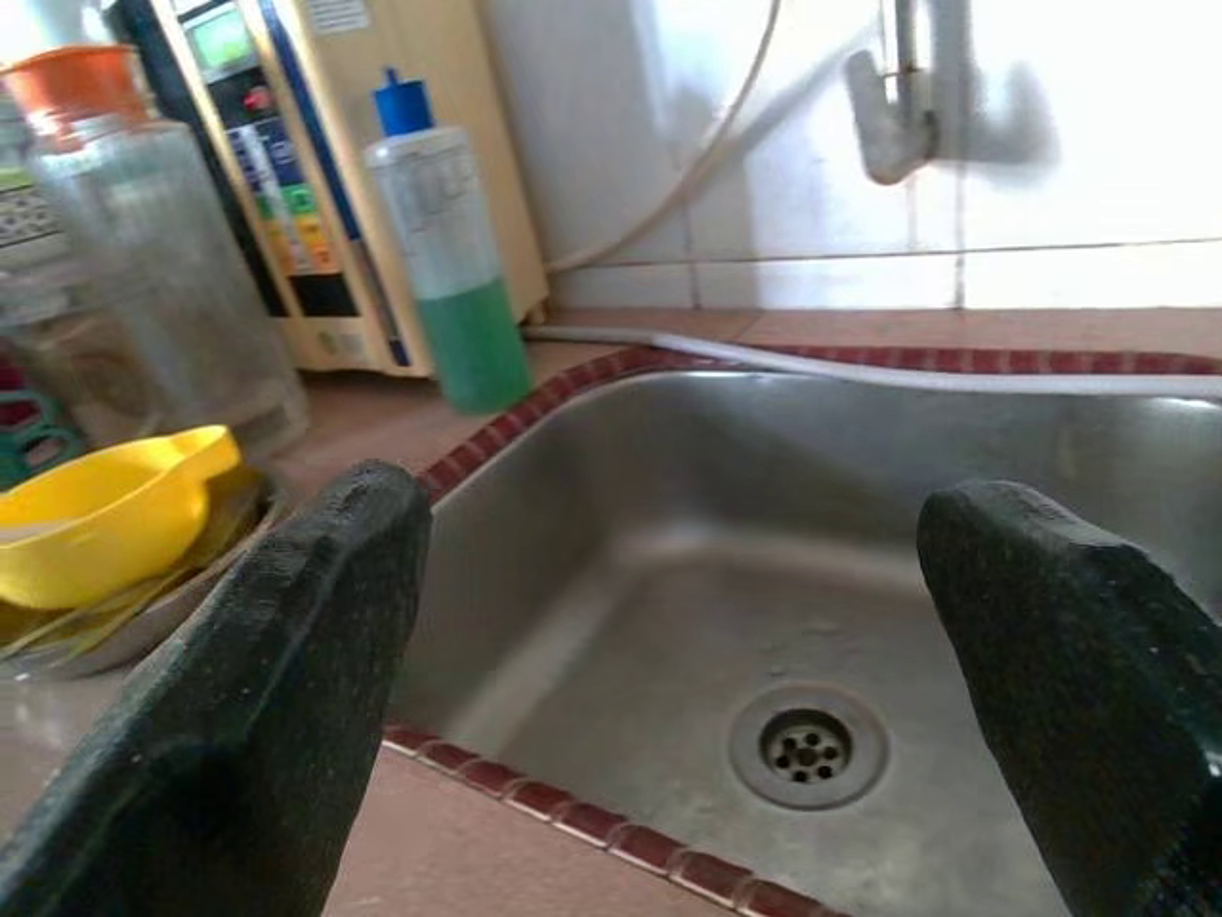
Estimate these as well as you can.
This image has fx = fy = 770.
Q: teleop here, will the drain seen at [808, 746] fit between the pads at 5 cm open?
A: No
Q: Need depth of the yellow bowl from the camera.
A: 34.9 cm
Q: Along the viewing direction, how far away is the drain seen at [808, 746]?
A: 42.6 cm
